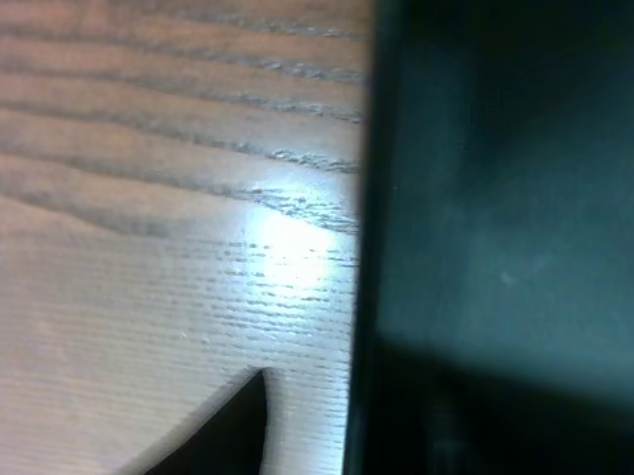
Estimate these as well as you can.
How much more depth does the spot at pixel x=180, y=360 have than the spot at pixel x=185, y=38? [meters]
0.053 m
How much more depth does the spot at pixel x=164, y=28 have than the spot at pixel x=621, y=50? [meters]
0.022 m
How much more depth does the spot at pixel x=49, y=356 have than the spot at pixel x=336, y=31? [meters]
0.076 m
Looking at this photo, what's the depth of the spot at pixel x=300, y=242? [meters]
0.135 m
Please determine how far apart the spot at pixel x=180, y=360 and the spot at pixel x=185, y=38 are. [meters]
0.115 m
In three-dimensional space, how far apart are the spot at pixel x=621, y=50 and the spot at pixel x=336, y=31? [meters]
0.069 m
